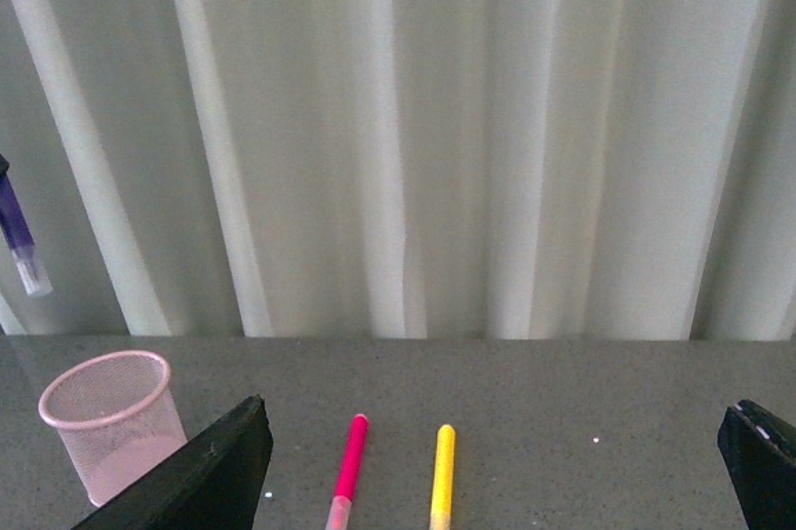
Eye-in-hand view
- Is the pink pen at (346, 476) still farther away than 4 inches along the line the tool tip is pointing? Return JSON.
- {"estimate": true}
- how to center the jaws on the pink pen at (346, 476)? left or right, up or down, how much
[inches] Return JSON. Count left and up as positive.
- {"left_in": 3.4, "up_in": -11.4}
